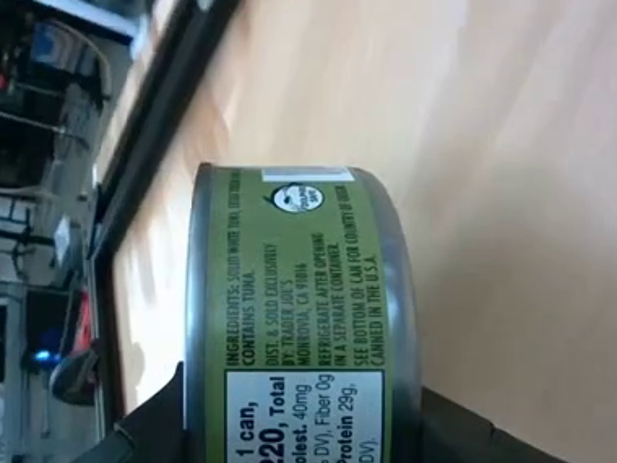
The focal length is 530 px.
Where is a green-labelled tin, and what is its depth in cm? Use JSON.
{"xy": [299, 358], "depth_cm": 7.7}
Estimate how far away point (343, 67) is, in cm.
17.8
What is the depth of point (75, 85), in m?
4.346
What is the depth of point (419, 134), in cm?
14.4
